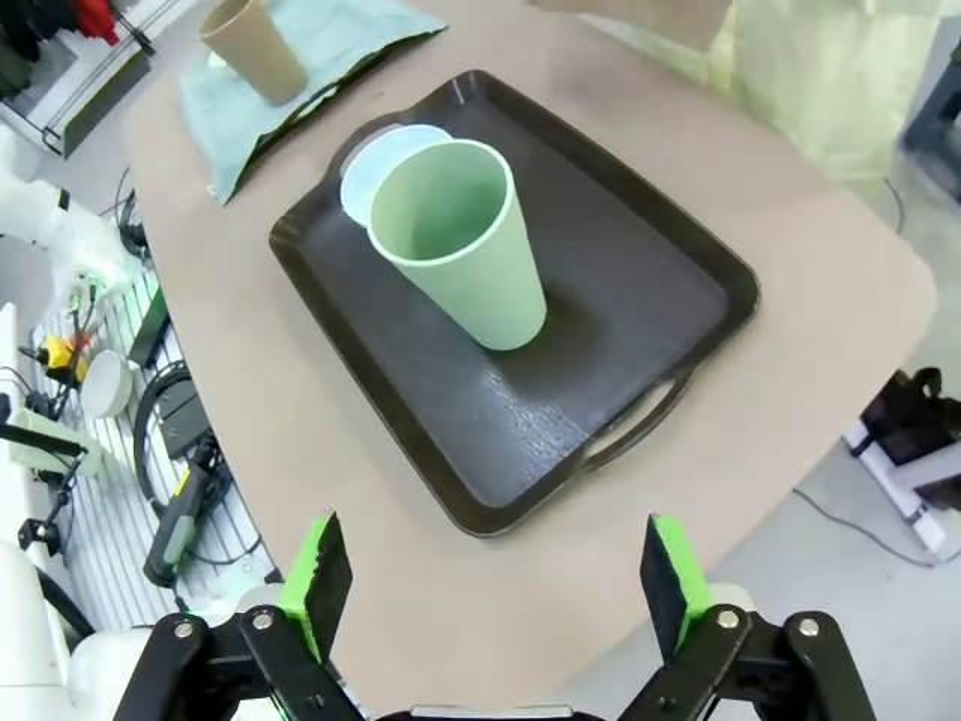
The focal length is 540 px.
Which side, right or left, should the arm veer to deliberately nudge the tan cup?
[A] right
[B] left
B
If this photo were rotated 180 degrees, would the tray at (649, 293) end up right of centre?
[A] yes
[B] no
B
If the image centre were the origin and the x-axis pointed right, would the tan cup's x value be positive or negative?
[A] positive
[B] negative
B
